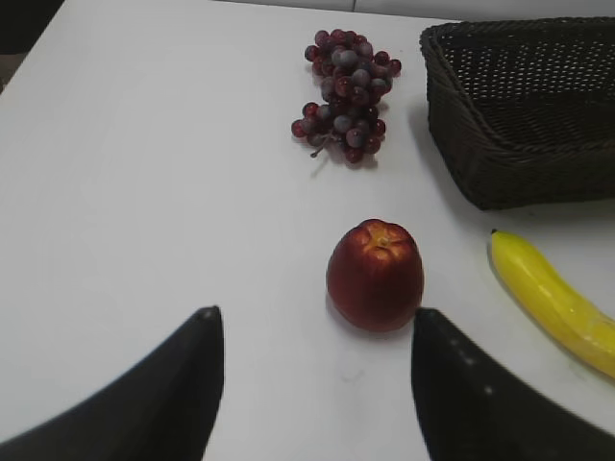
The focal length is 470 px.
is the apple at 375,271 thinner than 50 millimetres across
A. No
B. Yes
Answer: A. No
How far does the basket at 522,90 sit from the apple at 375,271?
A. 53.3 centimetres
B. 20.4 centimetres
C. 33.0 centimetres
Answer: C. 33.0 centimetres
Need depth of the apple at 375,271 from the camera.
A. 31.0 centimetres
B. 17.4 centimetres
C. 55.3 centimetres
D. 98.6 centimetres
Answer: A. 31.0 centimetres
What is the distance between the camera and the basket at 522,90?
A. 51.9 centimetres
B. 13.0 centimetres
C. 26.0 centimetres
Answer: A. 51.9 centimetres
